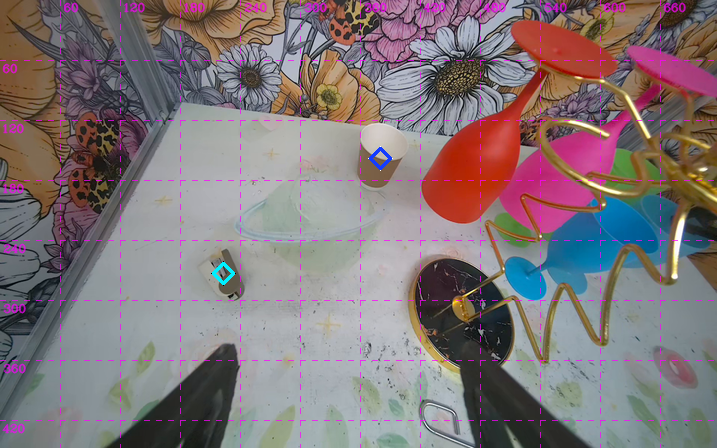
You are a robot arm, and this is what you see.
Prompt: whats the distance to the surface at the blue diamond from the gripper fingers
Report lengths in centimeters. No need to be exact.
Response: About 35 centimeters.

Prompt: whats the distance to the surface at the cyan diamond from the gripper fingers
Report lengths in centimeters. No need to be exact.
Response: About 30 centimeters.

